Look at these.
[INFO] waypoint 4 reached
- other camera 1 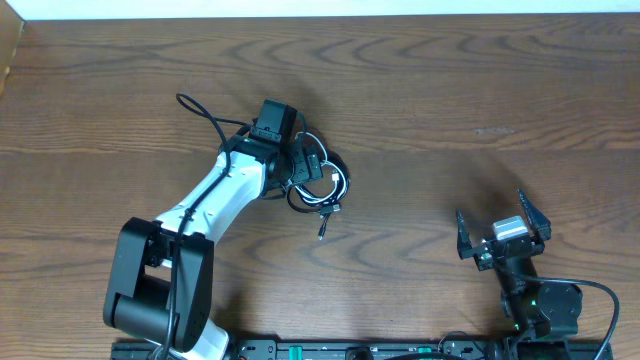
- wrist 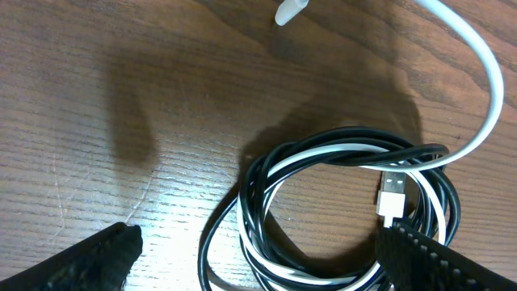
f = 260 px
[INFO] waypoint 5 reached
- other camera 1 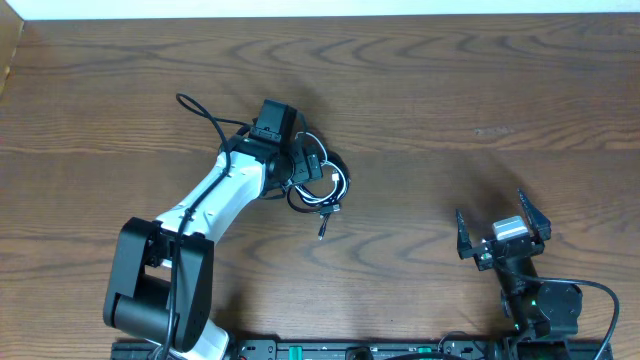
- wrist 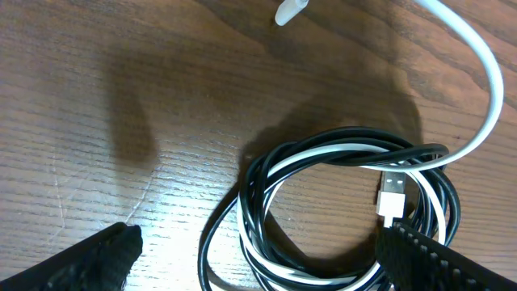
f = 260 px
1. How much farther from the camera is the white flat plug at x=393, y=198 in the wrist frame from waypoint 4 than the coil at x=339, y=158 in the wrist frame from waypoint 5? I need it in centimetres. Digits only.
2.7
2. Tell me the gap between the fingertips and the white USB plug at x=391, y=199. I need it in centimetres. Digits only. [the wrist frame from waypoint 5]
9.0
